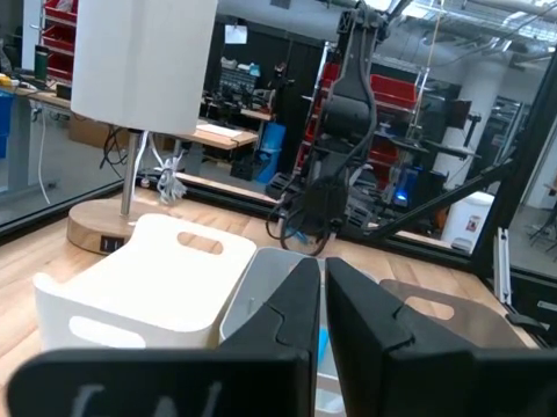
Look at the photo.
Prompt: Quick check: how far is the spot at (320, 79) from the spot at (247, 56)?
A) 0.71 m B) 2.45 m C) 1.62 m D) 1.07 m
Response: A

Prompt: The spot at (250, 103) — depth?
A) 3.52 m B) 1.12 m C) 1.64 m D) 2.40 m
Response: A

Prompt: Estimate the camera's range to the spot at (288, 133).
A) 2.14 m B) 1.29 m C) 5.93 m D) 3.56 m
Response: D

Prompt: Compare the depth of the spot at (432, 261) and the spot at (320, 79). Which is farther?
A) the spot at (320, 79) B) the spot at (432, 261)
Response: A

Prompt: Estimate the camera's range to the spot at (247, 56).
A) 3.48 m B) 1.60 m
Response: A

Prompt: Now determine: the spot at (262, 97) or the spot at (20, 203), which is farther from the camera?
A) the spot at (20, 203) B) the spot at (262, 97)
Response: B

